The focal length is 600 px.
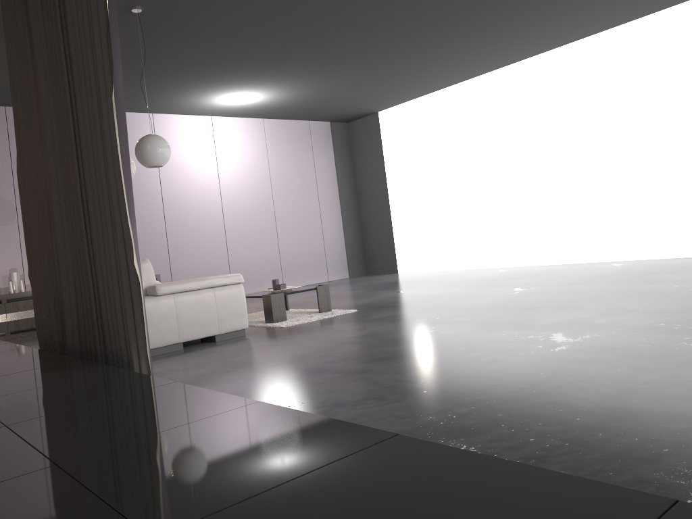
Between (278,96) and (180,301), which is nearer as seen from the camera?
(180,301)

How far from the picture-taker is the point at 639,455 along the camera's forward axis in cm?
166

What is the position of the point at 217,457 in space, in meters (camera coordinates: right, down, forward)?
(-0.25, 0.44, 1.17)

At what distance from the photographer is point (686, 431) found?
1791 millimetres

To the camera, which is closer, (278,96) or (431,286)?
(431,286)

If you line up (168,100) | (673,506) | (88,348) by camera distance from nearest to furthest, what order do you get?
(673,506) → (88,348) → (168,100)

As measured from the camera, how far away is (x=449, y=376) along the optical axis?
9.27 ft

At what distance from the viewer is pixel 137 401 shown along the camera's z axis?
5.71ft

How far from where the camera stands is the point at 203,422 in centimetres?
143

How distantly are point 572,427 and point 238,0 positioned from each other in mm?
4788

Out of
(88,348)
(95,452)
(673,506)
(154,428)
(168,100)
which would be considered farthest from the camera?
(168,100)

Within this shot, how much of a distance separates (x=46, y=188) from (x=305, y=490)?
3.19 metres

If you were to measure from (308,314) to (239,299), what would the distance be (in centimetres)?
109

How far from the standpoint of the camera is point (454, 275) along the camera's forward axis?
350 inches

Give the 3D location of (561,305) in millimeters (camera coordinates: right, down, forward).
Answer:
(1652, 582, 4595)

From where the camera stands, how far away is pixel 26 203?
392 cm

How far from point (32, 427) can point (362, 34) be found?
597 cm

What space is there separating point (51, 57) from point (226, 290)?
233 centimetres

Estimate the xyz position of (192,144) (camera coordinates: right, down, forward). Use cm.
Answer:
(-244, -137, 954)

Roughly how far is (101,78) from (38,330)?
2.02 meters

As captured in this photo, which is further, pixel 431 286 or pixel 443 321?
pixel 431 286

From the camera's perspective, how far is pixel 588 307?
14.2ft

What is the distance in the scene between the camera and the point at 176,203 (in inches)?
365
